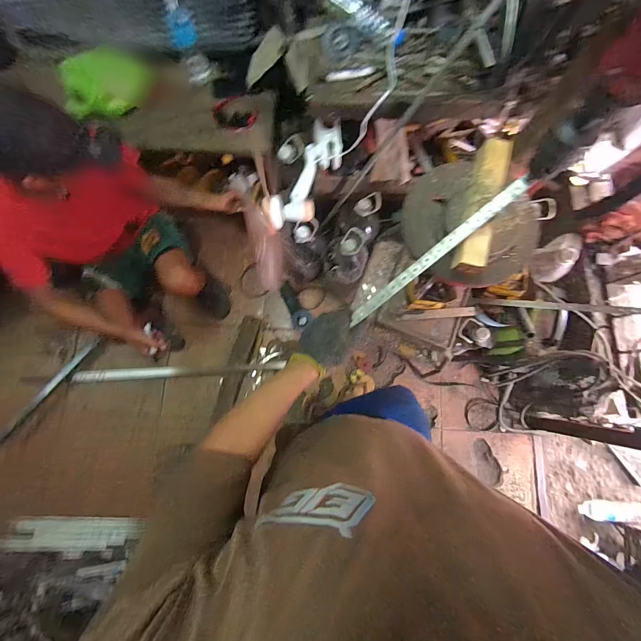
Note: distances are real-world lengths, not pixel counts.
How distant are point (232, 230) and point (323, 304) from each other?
1.637 ft

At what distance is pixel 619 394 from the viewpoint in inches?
41.84

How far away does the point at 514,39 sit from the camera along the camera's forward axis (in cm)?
68.1

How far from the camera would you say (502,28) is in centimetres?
67.6

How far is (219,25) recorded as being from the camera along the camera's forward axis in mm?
1040

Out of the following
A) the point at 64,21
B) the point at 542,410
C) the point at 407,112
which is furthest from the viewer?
the point at 542,410

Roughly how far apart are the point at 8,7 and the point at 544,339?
5.892 feet

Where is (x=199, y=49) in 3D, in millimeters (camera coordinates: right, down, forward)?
(-392, -879, 1046)

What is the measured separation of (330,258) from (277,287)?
26.4cm

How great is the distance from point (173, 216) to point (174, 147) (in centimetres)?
23.4

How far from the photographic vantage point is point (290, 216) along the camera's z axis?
0.861 meters

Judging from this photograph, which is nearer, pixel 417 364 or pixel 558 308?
pixel 558 308

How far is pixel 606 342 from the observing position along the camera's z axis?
98.6cm

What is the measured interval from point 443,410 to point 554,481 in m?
0.568

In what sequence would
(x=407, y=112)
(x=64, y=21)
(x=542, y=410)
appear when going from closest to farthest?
1. (x=407, y=112)
2. (x=64, y=21)
3. (x=542, y=410)

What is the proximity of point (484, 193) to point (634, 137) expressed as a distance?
87.1cm

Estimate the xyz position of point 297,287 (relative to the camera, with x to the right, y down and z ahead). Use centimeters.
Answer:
(-9.8, -13.9, 137.6)

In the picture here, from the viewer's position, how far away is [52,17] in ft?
3.022

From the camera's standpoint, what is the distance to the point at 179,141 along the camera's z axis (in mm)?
1146

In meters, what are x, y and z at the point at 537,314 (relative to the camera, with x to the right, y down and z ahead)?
(0.694, -0.020, 1.033)

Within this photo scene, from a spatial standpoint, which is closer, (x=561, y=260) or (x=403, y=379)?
(x=561, y=260)

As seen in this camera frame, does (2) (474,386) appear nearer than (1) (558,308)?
No

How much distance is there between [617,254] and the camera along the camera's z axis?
105.8cm
